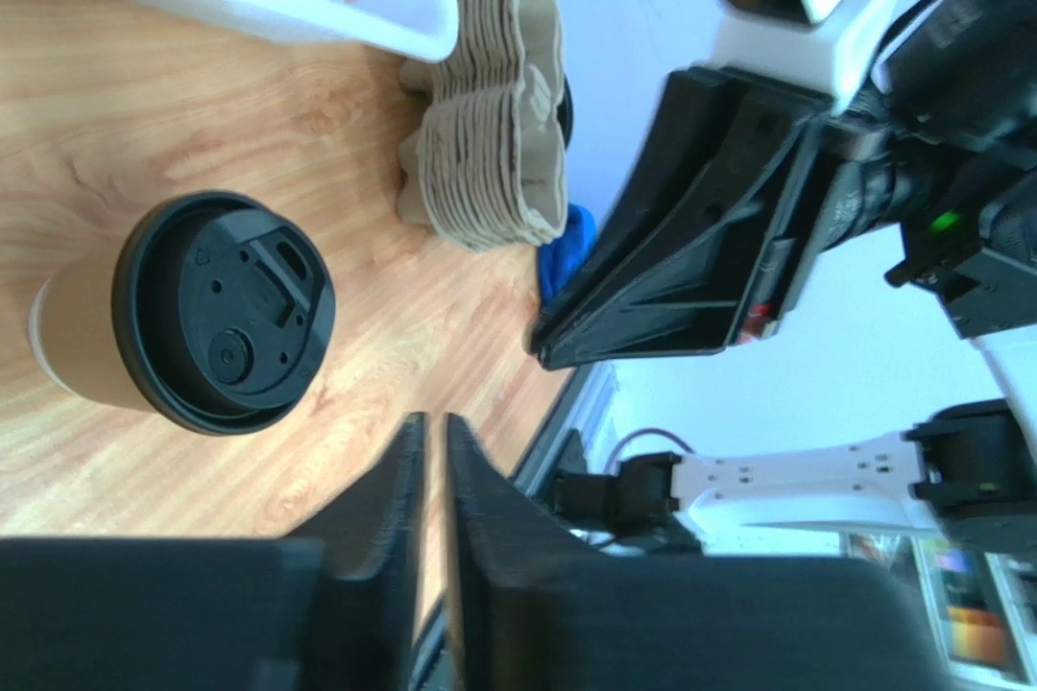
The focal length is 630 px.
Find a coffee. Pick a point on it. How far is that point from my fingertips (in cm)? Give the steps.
Where the fingertips would meet: pixel (434, 431), depth ≈ 14.9 cm
Coffee: pixel (220, 309), depth ≈ 20.6 cm
Forward = object depth - fingertip depth = 20.6 - 14.9 = 5.7 cm
Right of the fingertips ≈ -7.1 cm
Down from the fingertips ≈ -3.3 cm
Distance = sqrt(forward^2 + right^2 + down^2) = sqrt(5.7^2 + (-7.1)^2 + (-3.3)^2) = 9.7 cm
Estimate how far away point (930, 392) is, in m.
0.744
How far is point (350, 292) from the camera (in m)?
0.427
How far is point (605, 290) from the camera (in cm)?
23.4
